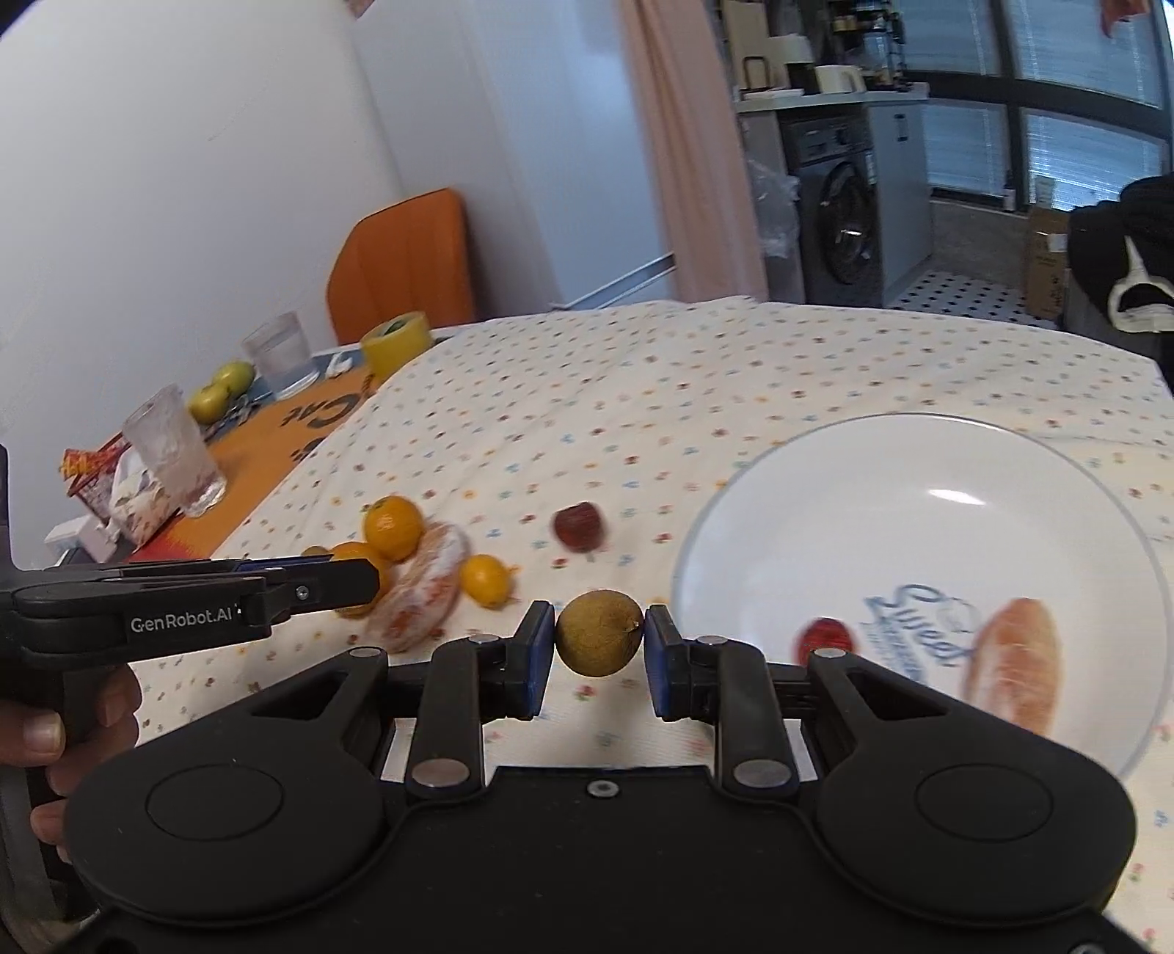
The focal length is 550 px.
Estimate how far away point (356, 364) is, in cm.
65.7
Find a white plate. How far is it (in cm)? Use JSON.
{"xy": [917, 470], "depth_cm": 23.3}
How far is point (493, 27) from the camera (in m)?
0.713
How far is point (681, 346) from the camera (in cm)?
43.9
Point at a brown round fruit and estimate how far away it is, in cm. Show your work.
Position in the image: (599, 623)
Edges: (595, 677), (602, 589)
Size in pixels = √((602 − 595)² + (677 − 589)²) = 88 px
Physical size ≈ 2.2 cm
Depth = focal length × physical size ÷ size in pixels = 550 × 2.2 ÷ 88 = 13.8 cm
